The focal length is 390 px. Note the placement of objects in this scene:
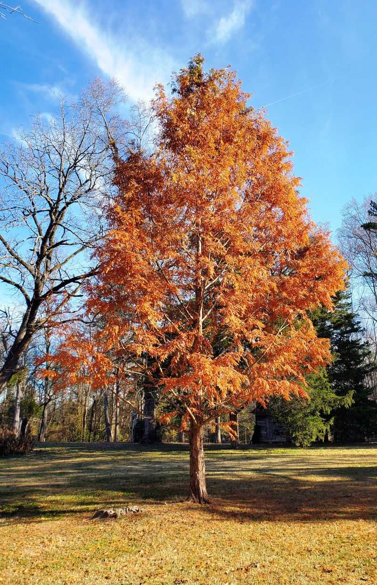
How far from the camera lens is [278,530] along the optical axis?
263 inches

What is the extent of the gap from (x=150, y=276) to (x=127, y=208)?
1.83 m

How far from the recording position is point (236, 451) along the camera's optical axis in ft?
65.4

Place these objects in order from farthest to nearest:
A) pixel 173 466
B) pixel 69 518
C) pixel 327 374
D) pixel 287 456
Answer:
pixel 327 374 > pixel 287 456 > pixel 173 466 > pixel 69 518

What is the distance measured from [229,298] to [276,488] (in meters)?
5.84

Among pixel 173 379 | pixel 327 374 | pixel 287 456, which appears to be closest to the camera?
pixel 173 379

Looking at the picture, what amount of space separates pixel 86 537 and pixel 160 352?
3332mm

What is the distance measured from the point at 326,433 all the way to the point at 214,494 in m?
17.8

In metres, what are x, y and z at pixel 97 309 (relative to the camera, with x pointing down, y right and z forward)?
(0.33, -1.73, 7.36)

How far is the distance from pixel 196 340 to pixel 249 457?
1136cm

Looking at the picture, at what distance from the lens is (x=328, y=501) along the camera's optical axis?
8.55 m

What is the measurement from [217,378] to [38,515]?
17.4 ft

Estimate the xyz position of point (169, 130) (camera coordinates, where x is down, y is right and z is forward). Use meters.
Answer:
(-3.77, -0.44, 8.97)

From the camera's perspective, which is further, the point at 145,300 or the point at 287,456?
the point at 287,456

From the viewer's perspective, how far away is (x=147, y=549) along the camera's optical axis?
231 inches

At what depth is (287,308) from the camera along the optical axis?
7938 mm

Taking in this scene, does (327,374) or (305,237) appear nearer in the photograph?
(305,237)

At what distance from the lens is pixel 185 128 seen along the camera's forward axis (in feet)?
27.7

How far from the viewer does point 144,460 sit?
1644cm

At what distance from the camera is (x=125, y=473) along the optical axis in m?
12.7

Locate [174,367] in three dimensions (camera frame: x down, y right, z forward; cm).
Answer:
(159, -29, 810)

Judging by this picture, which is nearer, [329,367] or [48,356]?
[48,356]

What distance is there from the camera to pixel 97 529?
6.97 meters
